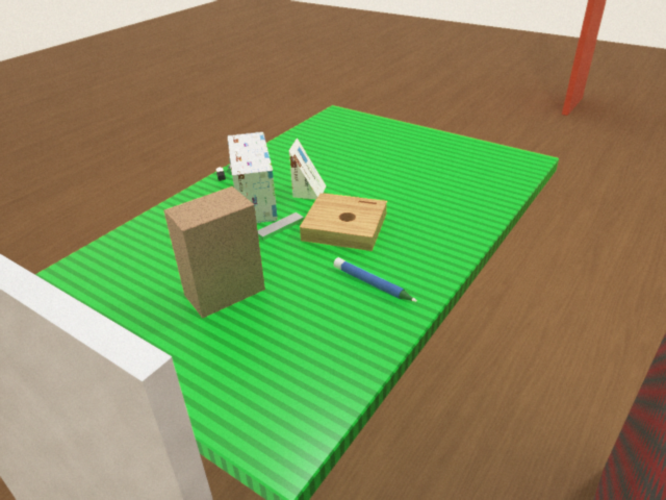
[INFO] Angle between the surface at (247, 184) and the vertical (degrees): 0°
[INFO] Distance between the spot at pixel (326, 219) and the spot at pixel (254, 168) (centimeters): 14.1 centimeters
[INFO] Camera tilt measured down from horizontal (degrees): 36°
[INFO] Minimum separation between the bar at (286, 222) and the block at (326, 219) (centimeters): 1.4 centimeters
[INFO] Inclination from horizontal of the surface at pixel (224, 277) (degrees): 90°
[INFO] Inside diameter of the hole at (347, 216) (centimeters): 2.8 centimeters
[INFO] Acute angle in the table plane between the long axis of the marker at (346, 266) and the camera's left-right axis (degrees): 40°
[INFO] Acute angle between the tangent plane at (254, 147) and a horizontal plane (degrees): 0°
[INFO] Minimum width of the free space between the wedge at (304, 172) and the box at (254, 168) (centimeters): 3.6 centimeters
